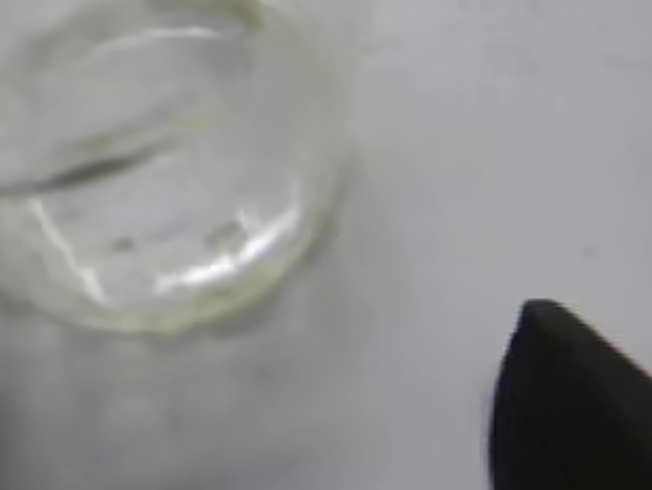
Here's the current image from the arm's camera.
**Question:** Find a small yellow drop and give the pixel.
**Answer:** The camera can't see the small yellow drop from here.

**Question:** Find out if the spot at (80, 91) is farther than 19 cm from the camera
Reply YES or NO.
**Answer:** NO

**Question:** Find the cup and give the pixel.
**Answer:** (141, 129)

